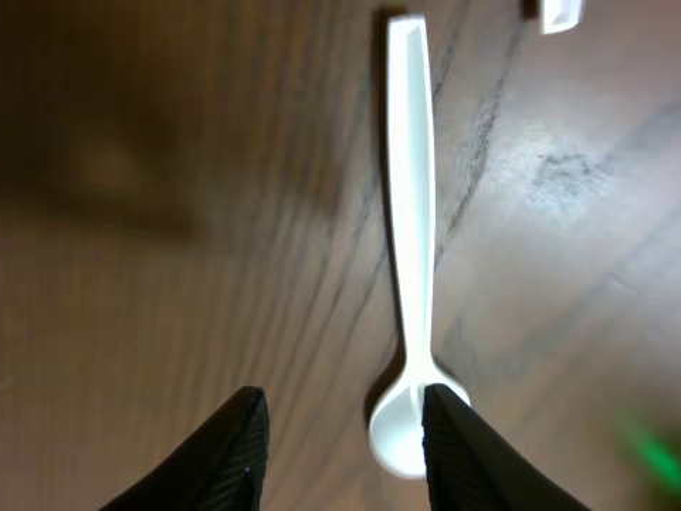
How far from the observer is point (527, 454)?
0.192 metres

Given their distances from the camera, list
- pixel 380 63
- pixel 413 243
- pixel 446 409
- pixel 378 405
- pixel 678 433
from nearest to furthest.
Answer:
pixel 446 409 → pixel 380 63 → pixel 413 243 → pixel 378 405 → pixel 678 433

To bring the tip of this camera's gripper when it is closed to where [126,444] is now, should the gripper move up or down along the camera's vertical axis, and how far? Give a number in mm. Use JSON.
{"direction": "down", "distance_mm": 31}

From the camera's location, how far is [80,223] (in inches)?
4.48

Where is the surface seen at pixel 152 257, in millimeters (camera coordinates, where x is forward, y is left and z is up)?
(121, 50, -1)

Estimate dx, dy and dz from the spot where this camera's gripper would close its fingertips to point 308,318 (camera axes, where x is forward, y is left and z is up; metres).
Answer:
(0.044, 0.009, 0.015)

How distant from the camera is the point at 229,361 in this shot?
0.144m

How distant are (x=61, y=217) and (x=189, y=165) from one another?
0.115 ft

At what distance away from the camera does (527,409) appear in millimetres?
176

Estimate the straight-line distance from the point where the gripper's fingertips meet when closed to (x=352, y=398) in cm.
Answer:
6.6

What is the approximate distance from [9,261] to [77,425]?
0.063m

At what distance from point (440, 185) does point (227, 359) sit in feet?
0.271

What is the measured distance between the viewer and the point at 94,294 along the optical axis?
4.92 inches

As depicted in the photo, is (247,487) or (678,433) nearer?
(247,487)

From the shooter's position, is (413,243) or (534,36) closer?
(534,36)

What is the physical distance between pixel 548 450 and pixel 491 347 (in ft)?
0.237

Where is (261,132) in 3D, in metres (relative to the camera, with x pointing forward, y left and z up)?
(0.108, 0.019, 0.029)

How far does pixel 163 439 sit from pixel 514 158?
5.67 inches

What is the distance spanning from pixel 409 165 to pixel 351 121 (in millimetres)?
19

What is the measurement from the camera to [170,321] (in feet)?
0.436

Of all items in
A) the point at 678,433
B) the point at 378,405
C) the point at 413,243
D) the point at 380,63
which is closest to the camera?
the point at 380,63

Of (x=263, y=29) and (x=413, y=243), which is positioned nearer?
(x=263, y=29)

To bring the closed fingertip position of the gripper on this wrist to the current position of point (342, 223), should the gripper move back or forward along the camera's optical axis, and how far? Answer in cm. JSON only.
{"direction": "forward", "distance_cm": 2.8}

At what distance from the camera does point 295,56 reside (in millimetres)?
100

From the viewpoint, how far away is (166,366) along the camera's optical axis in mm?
142

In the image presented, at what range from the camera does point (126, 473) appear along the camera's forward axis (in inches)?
6.50

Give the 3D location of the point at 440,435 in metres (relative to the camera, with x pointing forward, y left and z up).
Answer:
(0.082, -0.018, -0.032)
